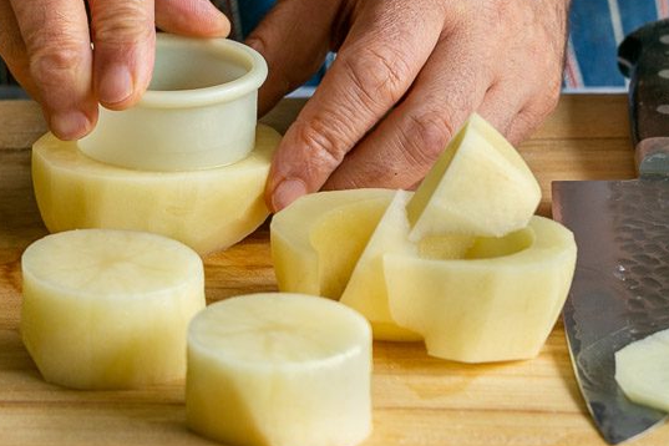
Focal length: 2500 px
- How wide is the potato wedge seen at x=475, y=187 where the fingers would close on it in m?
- 0.032 m
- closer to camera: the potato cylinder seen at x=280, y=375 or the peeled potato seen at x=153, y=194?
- the potato cylinder
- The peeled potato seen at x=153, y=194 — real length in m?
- 0.072 m
